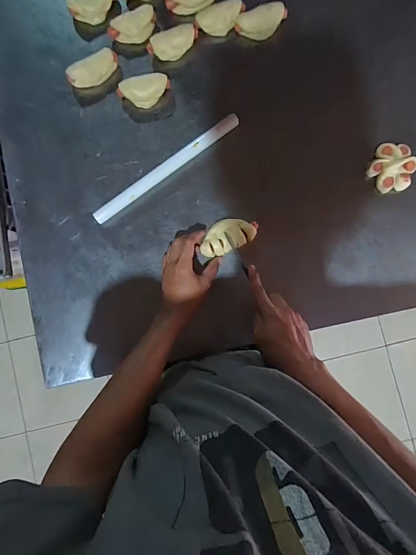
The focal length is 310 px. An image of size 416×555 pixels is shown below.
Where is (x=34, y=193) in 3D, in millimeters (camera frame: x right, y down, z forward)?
(-307, -148, 554)

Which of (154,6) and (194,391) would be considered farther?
(154,6)

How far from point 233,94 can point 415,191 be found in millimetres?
360

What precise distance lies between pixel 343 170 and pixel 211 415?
45.1 cm

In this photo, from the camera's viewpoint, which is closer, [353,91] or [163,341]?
[163,341]

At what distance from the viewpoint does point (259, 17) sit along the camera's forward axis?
549 millimetres

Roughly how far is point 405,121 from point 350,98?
0.102 meters

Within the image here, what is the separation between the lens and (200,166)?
0.543 m

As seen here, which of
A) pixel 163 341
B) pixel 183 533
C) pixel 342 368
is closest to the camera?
pixel 183 533

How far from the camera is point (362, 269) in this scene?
53.2 centimetres

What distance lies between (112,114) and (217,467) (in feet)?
1.873

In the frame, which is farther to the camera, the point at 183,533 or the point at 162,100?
the point at 162,100

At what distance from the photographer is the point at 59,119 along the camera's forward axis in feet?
1.829

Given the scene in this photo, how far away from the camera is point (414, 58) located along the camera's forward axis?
56.8cm

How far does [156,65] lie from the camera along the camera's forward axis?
57.5 cm

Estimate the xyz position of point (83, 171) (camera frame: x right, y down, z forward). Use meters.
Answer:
(-0.219, -0.185, 0.551)

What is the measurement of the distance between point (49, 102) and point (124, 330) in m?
0.426

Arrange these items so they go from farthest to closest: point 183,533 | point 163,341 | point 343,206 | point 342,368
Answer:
point 342,368, point 343,206, point 163,341, point 183,533

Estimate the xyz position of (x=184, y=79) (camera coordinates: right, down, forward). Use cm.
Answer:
(-4.3, -35.8, 56.8)

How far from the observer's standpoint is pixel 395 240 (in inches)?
21.40

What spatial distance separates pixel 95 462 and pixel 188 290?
9.46 inches

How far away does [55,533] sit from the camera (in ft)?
0.776

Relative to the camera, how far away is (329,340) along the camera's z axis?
1406 millimetres
